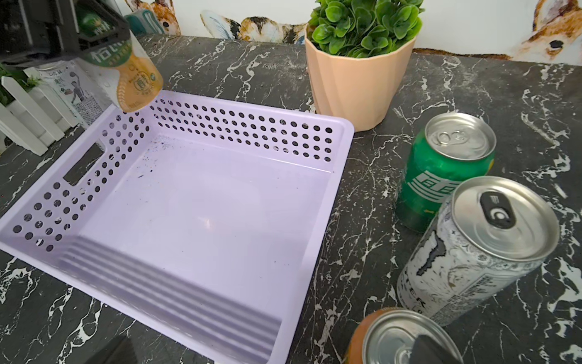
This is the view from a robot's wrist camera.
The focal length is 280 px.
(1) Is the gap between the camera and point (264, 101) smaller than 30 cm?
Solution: Nope.
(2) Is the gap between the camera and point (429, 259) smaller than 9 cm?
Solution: Nope.
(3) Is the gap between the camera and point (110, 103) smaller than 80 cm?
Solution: Yep.
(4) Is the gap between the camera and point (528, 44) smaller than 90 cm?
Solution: Yep.
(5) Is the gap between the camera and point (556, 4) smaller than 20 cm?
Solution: Nope.
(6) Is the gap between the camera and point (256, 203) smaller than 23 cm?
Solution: Nope.
